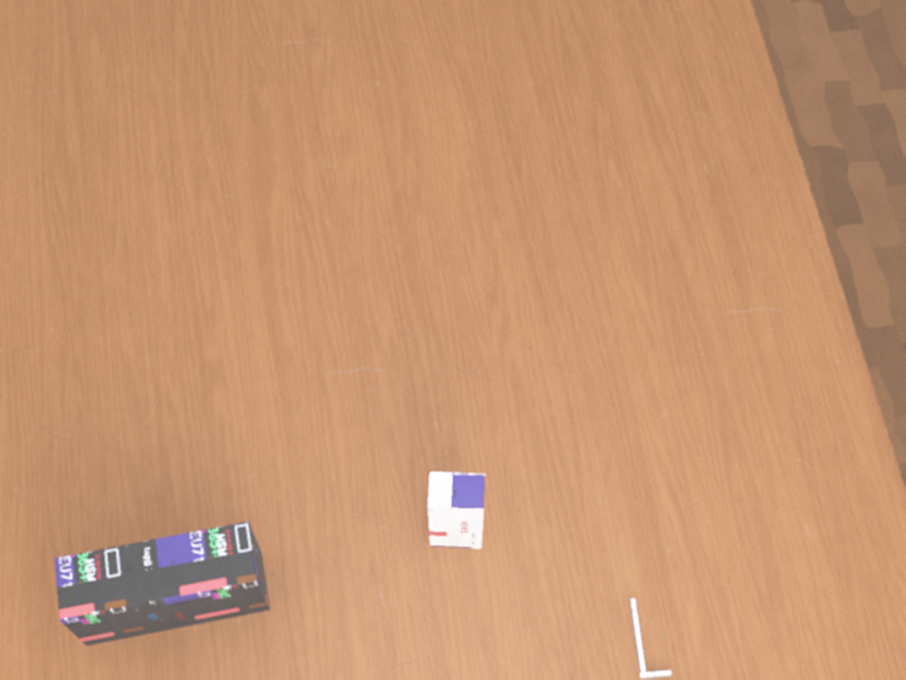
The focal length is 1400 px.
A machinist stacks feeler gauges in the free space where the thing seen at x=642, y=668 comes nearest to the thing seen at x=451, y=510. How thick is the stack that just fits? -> ~112mm
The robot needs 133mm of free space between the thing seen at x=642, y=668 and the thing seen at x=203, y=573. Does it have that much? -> yes
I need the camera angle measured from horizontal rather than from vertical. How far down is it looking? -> ~65 degrees
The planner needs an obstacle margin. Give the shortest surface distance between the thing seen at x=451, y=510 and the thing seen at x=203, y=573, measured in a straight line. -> ~121mm
